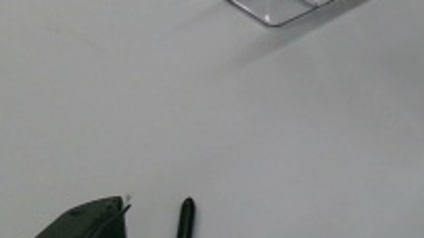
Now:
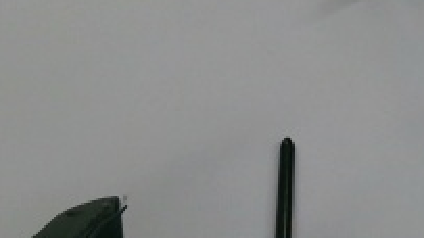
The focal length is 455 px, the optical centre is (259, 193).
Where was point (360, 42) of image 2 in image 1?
[274, 93]
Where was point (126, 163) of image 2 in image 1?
[22, 231]
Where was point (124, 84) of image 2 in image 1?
[30, 144]
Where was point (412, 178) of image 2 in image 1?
[314, 237]
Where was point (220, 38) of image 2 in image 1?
[133, 92]
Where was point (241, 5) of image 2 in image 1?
[158, 56]
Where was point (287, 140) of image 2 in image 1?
[188, 202]
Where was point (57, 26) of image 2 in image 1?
out of view
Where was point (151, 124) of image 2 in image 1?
[53, 187]
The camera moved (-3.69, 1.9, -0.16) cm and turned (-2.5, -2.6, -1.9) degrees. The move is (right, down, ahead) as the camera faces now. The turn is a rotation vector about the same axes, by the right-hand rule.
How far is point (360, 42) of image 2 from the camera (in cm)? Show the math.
In image 1: (274, 93)
Lens distortion: small
With the camera's turn undone = (274, 93) rotated by (2.5, 2.6, 1.9) degrees = (299, 73)
Disparity in x = 299 - 360 = -61 px
Pixels from centre = 299 - 259 = 40 px
Depth = (focal length · move right - pixels from centre · move ahead) / disparity = (455 · (-3.69) - 40 · (-0.16)) / (-61) = (-1678.95 - (-6.4)) / (-61) = -1672.55 / (-61) = 27.4 cm
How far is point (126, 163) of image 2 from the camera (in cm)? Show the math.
In image 1: (22, 231)
Lens distortion: small
With the camera's turn undone = (22, 231) rotated by (2.5, 2.6, 1.9) degrees = (47, 203)
Disparity in x = 47 - 126 = -79 px
Pixels from centre = 47 - 259 = -212 px
Depth = (focal length · move right - pixels from centre · move ahead) / disparity = (455 · (-3.69) - (-212) · (-0.16)) / (-79) = (-1678.95 - 33.92) / (-79) = -1712.87 / (-79) = 21.7 cm
